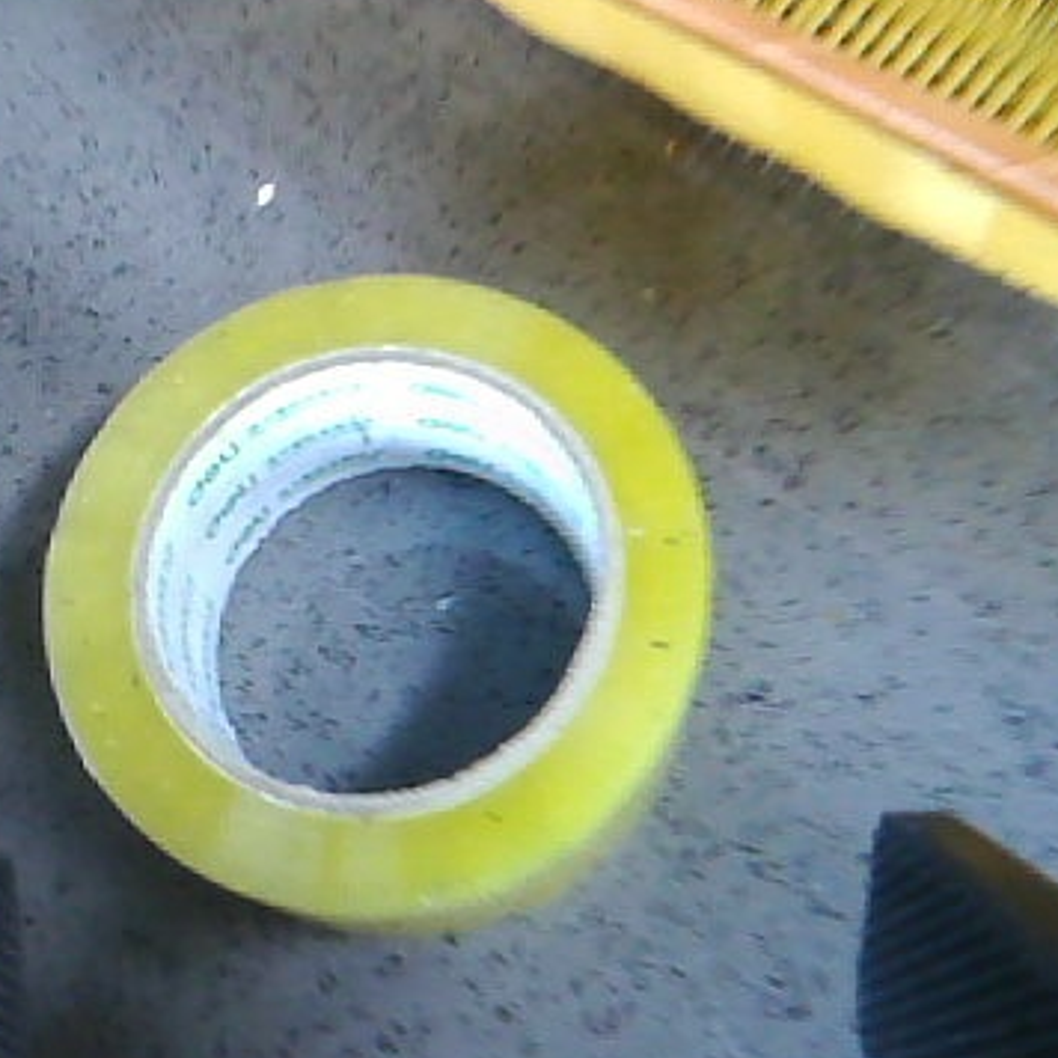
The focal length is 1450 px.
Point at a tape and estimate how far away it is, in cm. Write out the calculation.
Pixel: (322, 384)
Opposite edges: (275, 906), (481, 288)
Apparent size = √((481 - 275)² + (906 - 288)²) = 651 px
Actual size ≈ 11.4 cm
Distance = focal length × actual size / apparent size = 1450 × 11.4 / 651 = 25.4 cm
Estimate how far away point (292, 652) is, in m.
0.293
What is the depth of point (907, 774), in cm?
27.2
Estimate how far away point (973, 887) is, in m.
0.093
